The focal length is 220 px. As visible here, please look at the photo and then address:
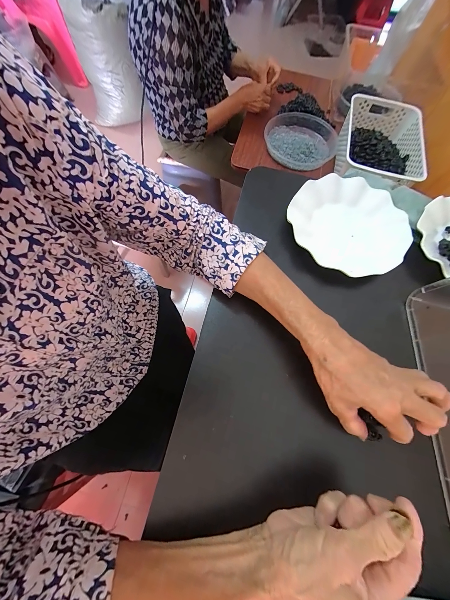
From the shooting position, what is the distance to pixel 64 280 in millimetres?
212

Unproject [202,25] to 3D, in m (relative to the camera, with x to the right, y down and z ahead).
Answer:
(-0.071, -0.846, 0.685)

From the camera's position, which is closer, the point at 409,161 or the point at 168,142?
the point at 409,161

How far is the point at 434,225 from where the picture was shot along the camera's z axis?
0.367 metres

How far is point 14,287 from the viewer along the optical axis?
0.174 m

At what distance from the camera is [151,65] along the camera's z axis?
2.249 ft

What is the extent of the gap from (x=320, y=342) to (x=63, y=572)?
0.297 metres

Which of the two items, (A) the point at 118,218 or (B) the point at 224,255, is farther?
(B) the point at 224,255

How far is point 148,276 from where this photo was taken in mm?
440

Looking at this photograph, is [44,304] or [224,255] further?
[224,255]

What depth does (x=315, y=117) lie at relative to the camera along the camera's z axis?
2.608 feet

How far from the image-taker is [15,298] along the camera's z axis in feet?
0.575

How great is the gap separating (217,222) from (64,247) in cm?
16.6

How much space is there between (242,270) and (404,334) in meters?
0.335

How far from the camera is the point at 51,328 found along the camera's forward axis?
0.694ft

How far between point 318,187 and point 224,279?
0.251m

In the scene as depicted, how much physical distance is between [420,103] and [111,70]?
163.9 centimetres

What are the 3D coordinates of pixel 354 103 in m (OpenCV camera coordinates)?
(0.401, -0.610, 0.690)

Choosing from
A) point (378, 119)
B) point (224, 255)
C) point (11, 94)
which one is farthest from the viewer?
point (378, 119)

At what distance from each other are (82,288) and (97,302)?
0.105 feet

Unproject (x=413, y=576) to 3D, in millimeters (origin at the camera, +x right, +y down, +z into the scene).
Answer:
(143, 208, 168)

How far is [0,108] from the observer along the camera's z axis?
0.137 metres

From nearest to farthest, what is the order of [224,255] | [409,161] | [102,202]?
[102,202] < [224,255] < [409,161]
